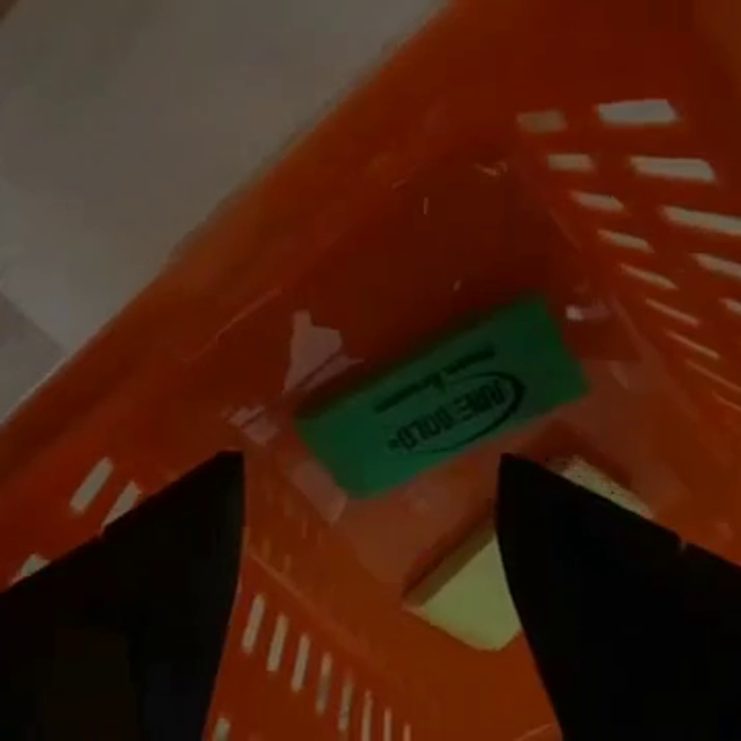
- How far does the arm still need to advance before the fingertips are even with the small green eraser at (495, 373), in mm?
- 8 mm or so.
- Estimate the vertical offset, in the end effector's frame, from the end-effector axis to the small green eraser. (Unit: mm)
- Moving 18 mm up aligns it.
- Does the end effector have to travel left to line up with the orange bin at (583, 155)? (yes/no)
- no
